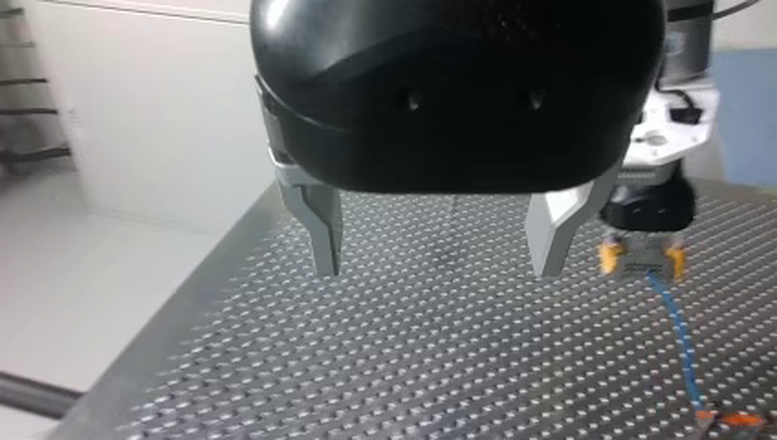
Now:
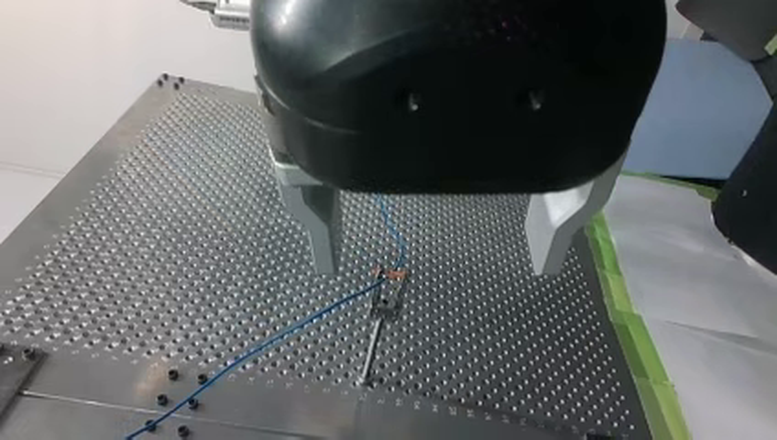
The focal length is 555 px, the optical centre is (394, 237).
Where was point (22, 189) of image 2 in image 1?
[189, 248]
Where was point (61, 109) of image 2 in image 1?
[227, 168]
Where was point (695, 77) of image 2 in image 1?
out of view
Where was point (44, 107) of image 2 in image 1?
[212, 167]
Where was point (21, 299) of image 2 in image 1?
[158, 403]
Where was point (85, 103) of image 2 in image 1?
[249, 162]
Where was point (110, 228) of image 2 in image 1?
[269, 304]
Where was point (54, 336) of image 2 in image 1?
out of view
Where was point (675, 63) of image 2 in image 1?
out of view
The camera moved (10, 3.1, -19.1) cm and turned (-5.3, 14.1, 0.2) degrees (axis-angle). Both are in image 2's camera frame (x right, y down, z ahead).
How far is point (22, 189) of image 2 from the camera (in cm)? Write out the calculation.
In image 1: (189, 248)
Lens distortion: small
Without the rotation = (189, 248) rotated by (5.3, -14.1, -0.2) degrees = (13, 195)
Parallax in x = 13 - 22 = -9 px, too small to triangulate
Depth ~ 175.0 cm
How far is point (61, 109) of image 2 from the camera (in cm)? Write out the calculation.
In image 1: (227, 168)
Lens distortion: small
Without the rotation = (227, 168) rotated by (5.3, -14.1, -0.2) degrees = (57, 104)
Parallax in y = 104 - 109 = -5 px, too small to triangulate
Depth ~ 165.0 cm
